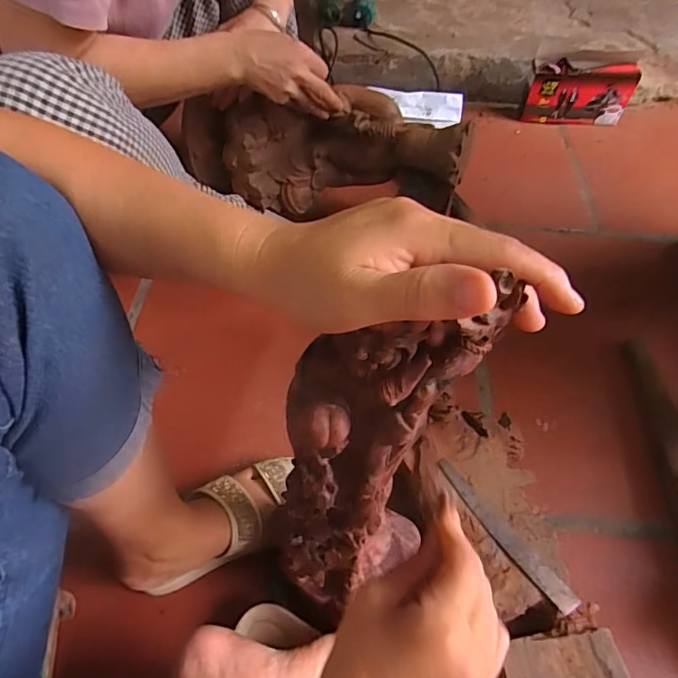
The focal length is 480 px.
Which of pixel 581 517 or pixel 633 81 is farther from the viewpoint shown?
pixel 633 81

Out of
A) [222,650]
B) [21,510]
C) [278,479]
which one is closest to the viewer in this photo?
[21,510]

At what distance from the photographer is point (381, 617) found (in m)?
0.248

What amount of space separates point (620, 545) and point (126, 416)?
55.9cm

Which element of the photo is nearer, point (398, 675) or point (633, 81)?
point (398, 675)

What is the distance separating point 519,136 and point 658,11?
28.31 inches

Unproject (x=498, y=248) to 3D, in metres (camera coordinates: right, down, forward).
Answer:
(0.067, -0.038, 0.203)

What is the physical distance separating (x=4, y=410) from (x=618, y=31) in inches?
61.06

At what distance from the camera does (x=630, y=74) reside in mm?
938

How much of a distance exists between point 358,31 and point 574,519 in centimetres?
104.2

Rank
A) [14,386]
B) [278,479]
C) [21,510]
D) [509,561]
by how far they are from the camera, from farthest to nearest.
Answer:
[278,479] > [509,561] > [21,510] > [14,386]

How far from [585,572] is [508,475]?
0.505 feet

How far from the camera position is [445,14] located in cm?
123.4

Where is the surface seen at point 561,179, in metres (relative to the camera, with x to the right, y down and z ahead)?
(0.429, -0.308, 0.932)

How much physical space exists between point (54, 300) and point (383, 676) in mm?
237

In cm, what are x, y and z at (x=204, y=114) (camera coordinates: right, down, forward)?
(-19.0, -31.6, 67.9)

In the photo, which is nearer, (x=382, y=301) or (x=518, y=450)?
(x=382, y=301)

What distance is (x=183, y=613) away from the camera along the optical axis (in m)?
0.500

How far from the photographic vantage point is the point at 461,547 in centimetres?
25.9

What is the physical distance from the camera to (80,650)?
48.1cm

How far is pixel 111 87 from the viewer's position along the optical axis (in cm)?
41.4

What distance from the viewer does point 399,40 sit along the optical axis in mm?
1007

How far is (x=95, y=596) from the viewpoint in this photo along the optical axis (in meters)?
0.506
